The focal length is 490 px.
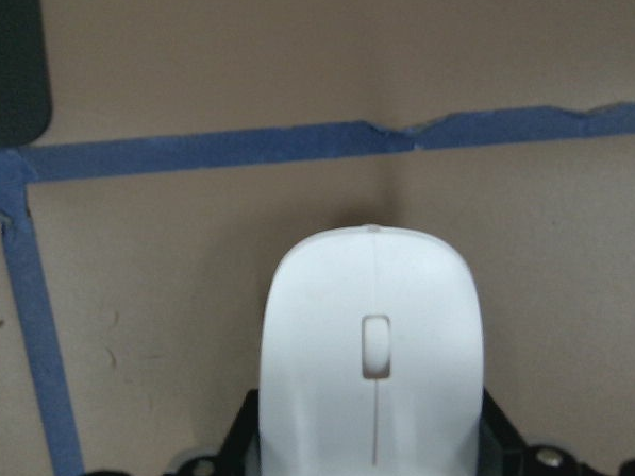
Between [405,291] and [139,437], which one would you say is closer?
[405,291]

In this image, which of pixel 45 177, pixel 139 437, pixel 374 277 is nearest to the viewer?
pixel 374 277

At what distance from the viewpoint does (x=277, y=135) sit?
0.464 feet

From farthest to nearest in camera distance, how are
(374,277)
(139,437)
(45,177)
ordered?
(139,437) → (45,177) → (374,277)

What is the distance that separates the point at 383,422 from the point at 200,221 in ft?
0.248

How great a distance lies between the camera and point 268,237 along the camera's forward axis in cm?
14.8

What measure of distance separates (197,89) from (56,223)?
57 mm

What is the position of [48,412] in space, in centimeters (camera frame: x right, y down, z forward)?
(-8.5, 5.5, 15.8)

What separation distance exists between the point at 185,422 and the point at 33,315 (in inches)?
2.27

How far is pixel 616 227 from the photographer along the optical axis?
15.2cm

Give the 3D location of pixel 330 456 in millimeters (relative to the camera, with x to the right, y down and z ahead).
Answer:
(3, 53, 122)

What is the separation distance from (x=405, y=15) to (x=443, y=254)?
0.067 m

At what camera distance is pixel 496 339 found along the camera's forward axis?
0.521 ft

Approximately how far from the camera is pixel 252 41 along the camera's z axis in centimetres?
13.6

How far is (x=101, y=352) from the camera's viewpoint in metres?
0.155

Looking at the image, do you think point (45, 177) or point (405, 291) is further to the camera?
point (45, 177)

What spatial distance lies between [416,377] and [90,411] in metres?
0.106

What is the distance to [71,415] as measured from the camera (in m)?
0.160

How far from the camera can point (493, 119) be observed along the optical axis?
0.143 m

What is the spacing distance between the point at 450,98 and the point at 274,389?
93mm

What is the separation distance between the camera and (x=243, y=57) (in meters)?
0.137

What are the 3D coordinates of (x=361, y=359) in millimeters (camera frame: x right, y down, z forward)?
(11, 30, 121)

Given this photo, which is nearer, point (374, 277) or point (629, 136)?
point (374, 277)
